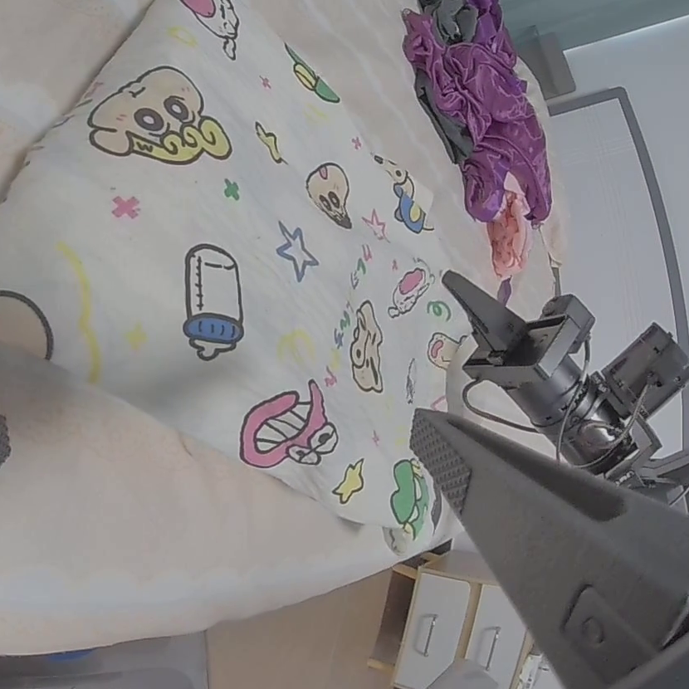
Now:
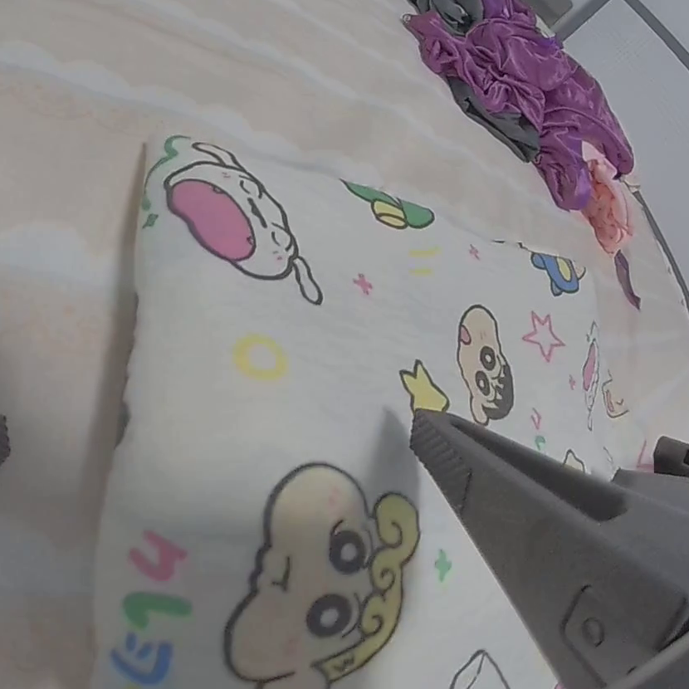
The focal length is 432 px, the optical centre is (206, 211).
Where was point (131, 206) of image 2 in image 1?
[165, 0]
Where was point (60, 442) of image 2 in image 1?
[89, 78]
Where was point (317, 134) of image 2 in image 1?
[291, 33]
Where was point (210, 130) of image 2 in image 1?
out of view
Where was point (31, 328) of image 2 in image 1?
[94, 22]
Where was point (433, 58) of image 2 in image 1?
[411, 47]
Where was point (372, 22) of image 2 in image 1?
out of view
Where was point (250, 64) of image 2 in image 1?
out of view
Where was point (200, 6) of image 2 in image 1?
out of view
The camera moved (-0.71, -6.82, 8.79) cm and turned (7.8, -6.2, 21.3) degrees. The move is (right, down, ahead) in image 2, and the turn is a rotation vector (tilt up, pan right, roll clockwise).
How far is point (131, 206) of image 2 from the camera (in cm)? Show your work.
Match in image 1: (165, 0)
Lens distortion: too large to triangulate
Estimated depth ~ 13.8 cm
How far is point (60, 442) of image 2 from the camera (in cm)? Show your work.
Match in image 1: (89, 78)
Lens distortion: too large to triangulate
Estimated depth ~ 9.1 cm
